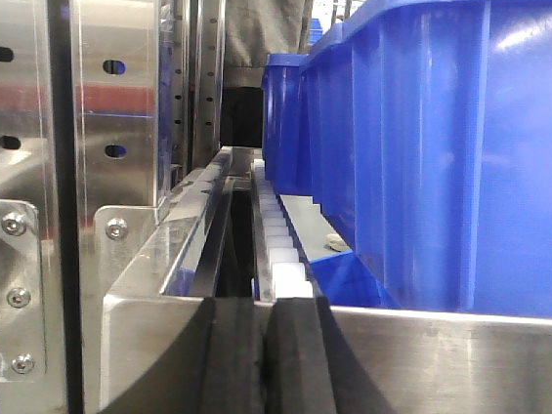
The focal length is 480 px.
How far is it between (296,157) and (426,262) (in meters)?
0.376

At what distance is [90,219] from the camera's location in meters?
0.290

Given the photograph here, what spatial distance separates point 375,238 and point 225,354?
0.718ft

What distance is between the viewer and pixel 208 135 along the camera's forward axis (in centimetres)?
87.1

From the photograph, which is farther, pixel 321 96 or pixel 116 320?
pixel 321 96

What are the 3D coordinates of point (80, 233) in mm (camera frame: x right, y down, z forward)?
(-120, 16, 293)

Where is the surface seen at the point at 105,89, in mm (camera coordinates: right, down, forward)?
(-96, -66, 267)

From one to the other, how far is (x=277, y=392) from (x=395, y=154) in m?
0.193

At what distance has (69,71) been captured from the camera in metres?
0.263

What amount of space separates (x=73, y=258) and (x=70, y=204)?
1.38 inches

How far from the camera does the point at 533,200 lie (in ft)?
0.758

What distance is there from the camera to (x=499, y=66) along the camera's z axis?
21.2 centimetres

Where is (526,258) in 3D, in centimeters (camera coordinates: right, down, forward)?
(11.8, 2.4, 23.7)

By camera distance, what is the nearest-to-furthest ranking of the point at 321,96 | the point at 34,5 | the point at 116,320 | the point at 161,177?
the point at 116,320 < the point at 34,5 < the point at 161,177 < the point at 321,96

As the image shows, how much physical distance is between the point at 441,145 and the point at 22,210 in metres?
0.231

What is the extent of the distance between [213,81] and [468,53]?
2.363 feet

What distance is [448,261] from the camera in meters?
0.236

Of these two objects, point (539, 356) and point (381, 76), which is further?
point (381, 76)

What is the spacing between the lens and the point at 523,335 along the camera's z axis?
20.5 cm

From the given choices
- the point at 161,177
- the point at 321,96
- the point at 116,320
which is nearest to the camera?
the point at 116,320

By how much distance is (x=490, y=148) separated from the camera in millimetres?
223

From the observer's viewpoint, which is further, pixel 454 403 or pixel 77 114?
pixel 77 114

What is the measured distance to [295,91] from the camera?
0.581 m
